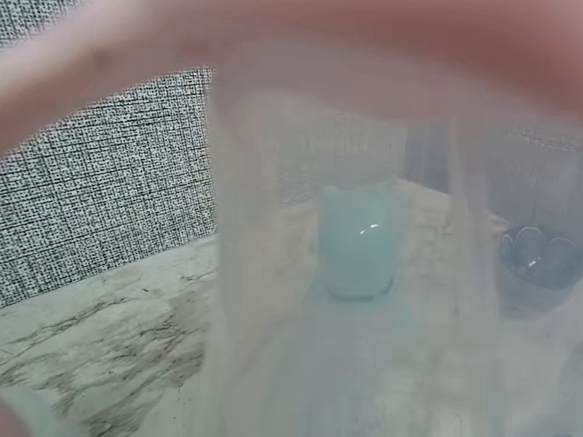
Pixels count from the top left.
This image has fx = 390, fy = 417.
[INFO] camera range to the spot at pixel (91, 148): 534 mm
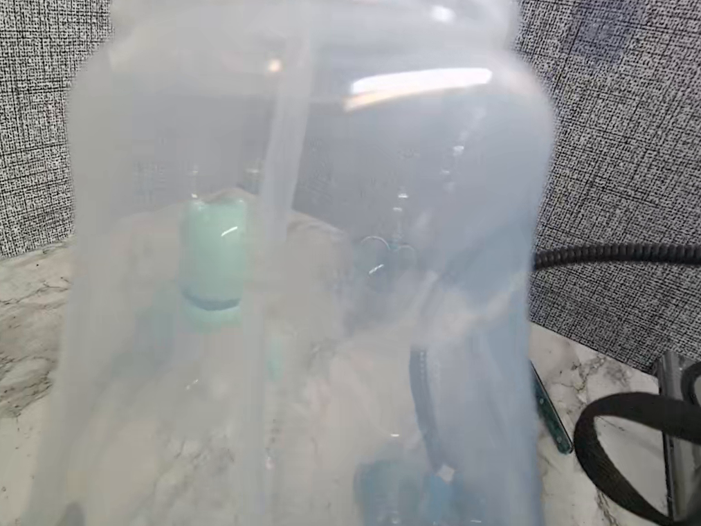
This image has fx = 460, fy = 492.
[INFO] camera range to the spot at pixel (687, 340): 695 mm
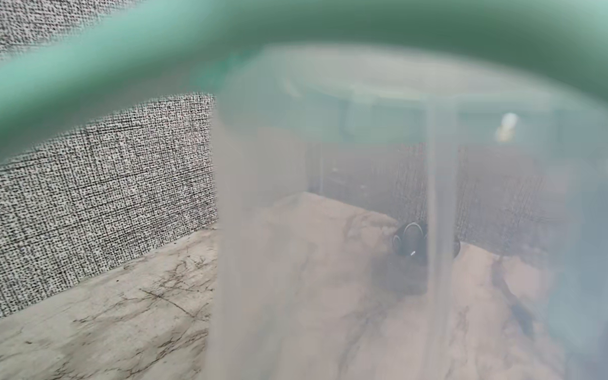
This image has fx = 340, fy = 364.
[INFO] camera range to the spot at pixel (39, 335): 440 mm
